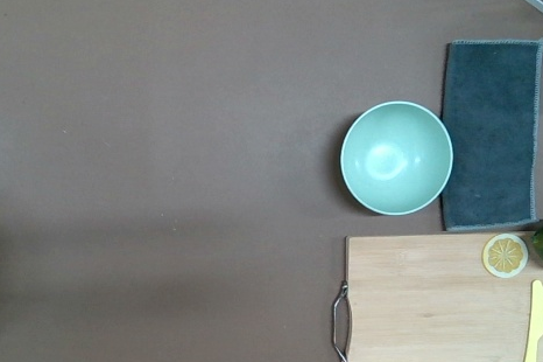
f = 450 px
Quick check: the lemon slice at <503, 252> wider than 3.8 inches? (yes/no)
no
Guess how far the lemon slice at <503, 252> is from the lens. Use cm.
roughly 58.3 centimeters
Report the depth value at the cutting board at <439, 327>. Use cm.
roughly 59.5 centimeters
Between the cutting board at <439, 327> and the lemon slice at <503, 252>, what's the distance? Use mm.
roughly 128 millimeters
